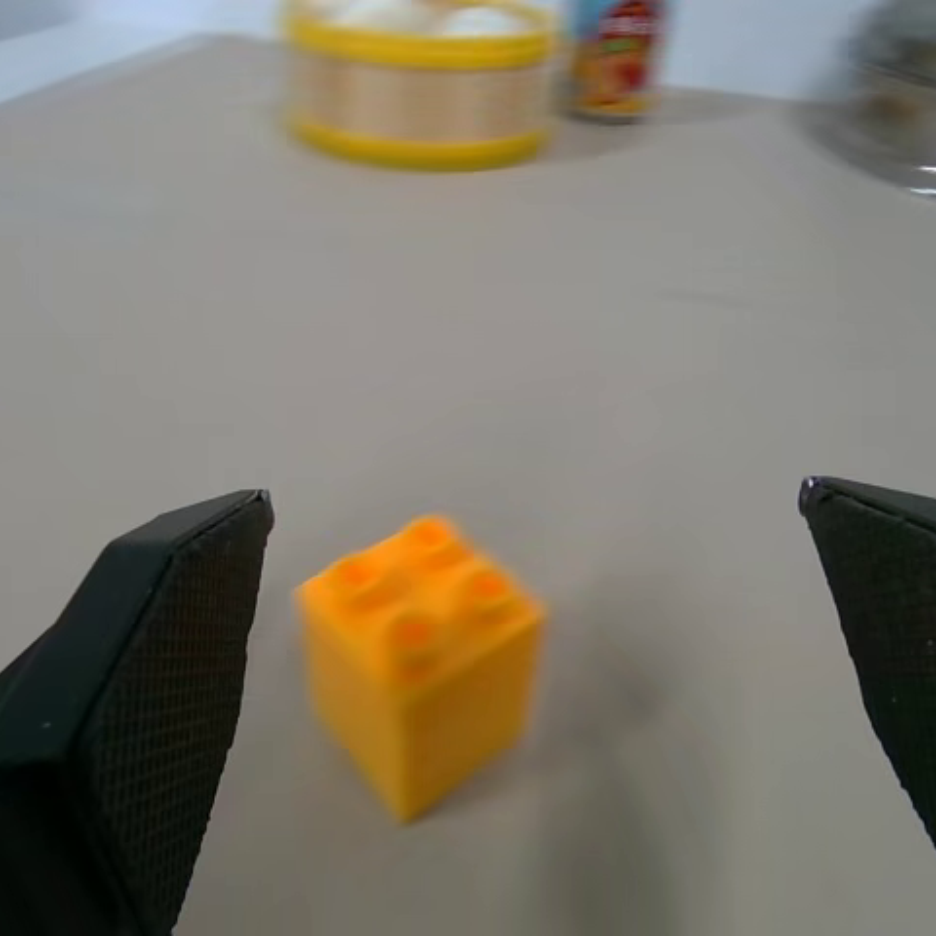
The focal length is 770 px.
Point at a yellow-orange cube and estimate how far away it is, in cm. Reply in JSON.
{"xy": [420, 628], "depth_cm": 13.0}
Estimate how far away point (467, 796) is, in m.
0.14
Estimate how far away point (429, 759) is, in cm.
13.4
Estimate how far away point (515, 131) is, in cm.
41.8
